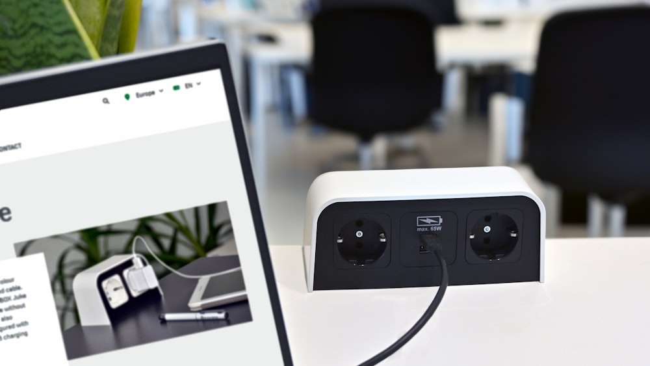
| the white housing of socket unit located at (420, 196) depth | 85.4 cm. |
